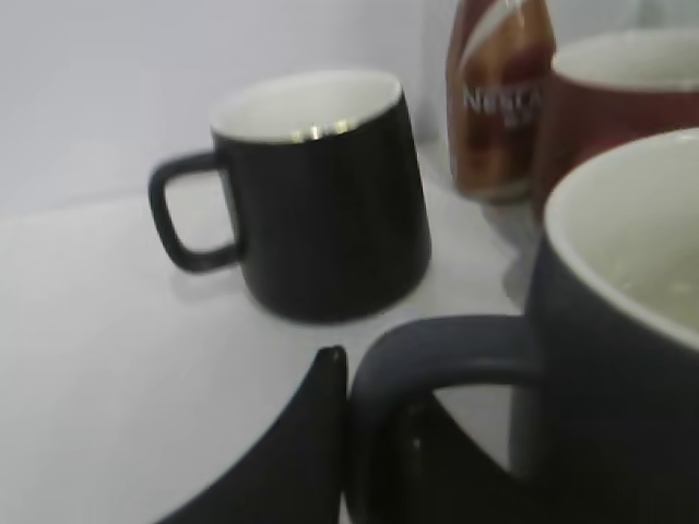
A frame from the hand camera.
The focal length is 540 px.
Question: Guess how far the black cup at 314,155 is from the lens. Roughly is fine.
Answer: 19 cm

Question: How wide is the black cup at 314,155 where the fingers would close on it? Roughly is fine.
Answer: 11 cm

